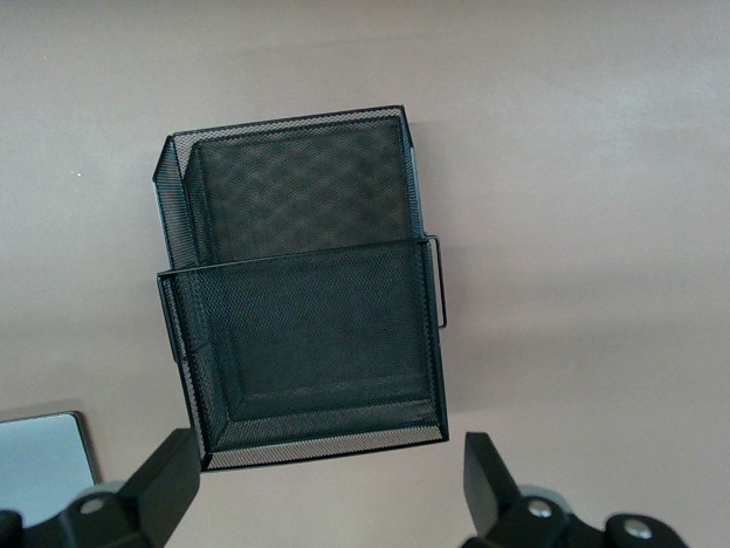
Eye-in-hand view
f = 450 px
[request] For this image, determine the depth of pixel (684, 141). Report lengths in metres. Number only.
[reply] 0.543
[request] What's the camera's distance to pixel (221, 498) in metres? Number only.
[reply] 0.609
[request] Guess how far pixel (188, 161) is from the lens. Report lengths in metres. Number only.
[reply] 0.506
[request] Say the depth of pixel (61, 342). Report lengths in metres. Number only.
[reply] 0.571
